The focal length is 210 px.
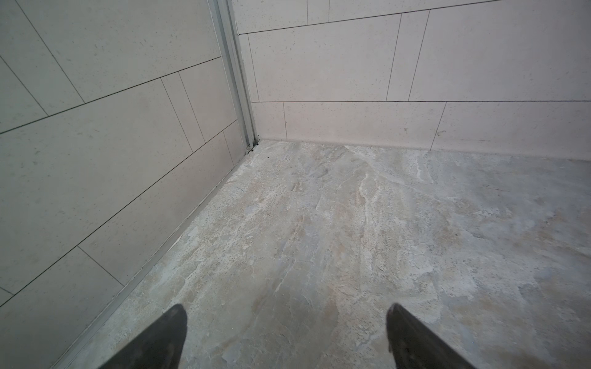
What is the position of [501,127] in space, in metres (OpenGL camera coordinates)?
(0.374, 0.112, -0.356)

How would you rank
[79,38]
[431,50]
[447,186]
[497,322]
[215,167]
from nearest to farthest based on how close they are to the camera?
1. [497,322]
2. [79,38]
3. [447,186]
4. [431,50]
5. [215,167]

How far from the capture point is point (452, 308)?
7.50 inches

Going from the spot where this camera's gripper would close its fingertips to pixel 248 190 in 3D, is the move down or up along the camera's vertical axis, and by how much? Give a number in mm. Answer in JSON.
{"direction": "up", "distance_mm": 60}

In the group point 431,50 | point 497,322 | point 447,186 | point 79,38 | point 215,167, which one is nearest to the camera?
point 497,322

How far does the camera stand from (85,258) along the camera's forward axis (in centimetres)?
25.6

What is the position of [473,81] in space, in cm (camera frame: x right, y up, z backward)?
(30.7, 17.5, -33.5)

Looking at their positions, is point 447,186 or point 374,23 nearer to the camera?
point 447,186

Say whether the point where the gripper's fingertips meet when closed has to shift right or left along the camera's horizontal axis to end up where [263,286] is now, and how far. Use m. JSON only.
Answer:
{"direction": "left", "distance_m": 0.023}

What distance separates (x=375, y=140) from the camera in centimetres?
44.3

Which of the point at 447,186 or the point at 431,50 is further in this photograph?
the point at 431,50

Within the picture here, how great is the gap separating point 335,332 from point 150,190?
0.32 m

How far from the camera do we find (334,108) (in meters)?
0.43

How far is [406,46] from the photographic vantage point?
339 mm

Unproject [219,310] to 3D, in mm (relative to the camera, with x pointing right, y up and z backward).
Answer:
(-68, -111, -215)

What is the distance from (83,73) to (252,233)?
266 mm

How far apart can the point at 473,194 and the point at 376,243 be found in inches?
6.73

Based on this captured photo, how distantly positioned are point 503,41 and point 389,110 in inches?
6.35

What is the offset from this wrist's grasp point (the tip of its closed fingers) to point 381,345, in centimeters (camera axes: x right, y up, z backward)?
(8.4, -6.9, -8.2)

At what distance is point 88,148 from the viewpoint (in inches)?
9.79

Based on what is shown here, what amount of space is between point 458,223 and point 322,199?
17.5 cm

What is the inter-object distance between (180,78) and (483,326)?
1.596ft

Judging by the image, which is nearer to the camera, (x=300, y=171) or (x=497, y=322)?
(x=497, y=322)

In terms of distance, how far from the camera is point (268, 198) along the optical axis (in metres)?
0.34

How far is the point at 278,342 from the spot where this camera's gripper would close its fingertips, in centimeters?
11.9

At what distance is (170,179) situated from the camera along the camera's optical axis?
0.35m

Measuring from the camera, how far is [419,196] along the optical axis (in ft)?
0.99
